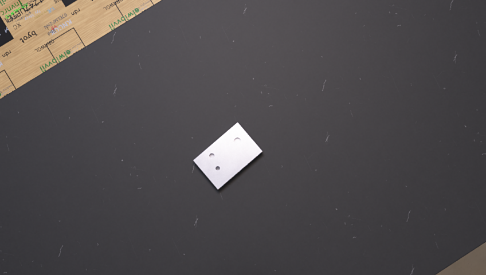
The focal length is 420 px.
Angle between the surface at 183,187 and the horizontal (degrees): 0 deg
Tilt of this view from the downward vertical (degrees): 3 deg
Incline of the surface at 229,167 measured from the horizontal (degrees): 0 deg
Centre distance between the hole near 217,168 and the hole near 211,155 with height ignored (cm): 2 cm
